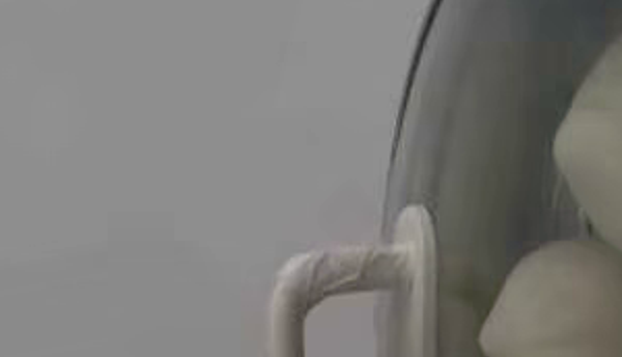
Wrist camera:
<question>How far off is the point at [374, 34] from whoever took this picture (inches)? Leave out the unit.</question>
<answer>19.8</answer>
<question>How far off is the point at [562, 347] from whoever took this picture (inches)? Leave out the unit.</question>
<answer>9.2</answer>
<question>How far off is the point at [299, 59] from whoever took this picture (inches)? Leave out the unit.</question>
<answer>19.5</answer>
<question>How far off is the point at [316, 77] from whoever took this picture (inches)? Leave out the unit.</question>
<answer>19.6</answer>
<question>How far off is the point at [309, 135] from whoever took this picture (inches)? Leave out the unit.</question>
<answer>19.5</answer>
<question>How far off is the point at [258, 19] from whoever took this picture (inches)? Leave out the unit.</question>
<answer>19.4</answer>
